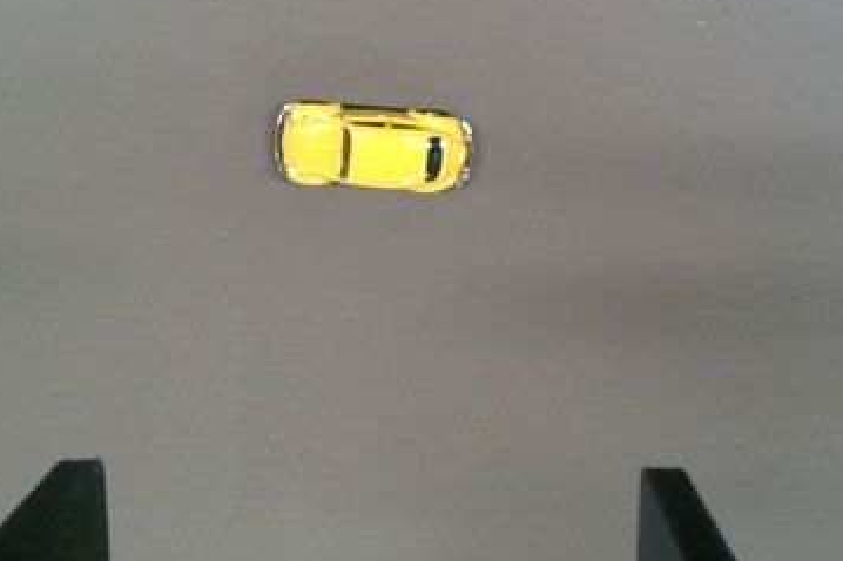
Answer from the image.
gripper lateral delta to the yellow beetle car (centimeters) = left: 4.8
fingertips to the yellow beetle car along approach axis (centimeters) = 34.5
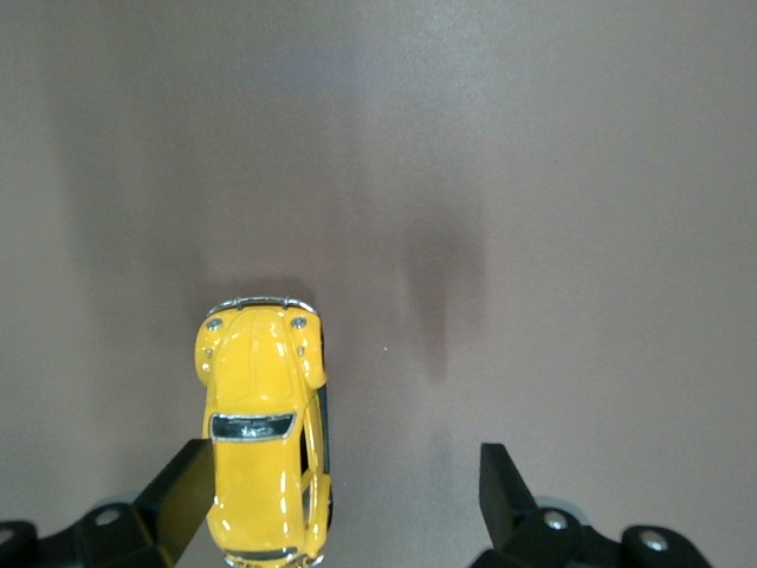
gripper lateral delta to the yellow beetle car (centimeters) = left: 3.1
